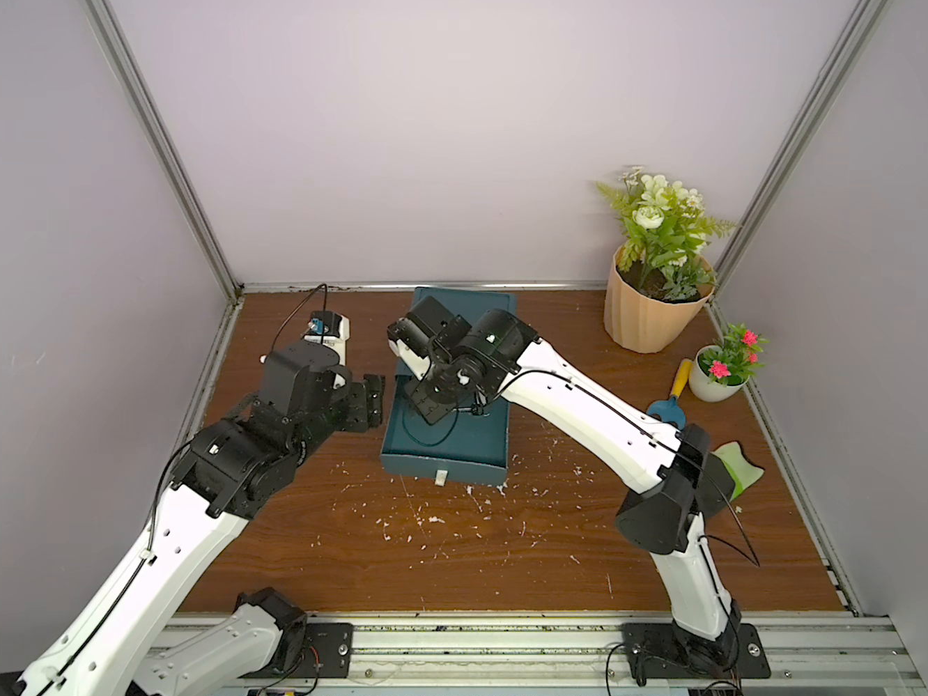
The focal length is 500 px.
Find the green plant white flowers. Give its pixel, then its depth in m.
(667, 225), 0.914 m
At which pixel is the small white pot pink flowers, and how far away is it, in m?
(715, 376), 0.932 m
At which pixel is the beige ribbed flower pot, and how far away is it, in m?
(637, 322), 1.020 m
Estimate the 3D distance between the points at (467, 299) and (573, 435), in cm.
42.1
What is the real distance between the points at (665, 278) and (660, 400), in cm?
24.9
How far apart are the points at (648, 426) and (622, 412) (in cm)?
3.0
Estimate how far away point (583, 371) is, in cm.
53.2
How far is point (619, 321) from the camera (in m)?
1.056
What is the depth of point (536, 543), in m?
0.853
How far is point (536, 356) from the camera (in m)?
0.533
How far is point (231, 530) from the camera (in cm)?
44.1
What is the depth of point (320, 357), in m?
0.502
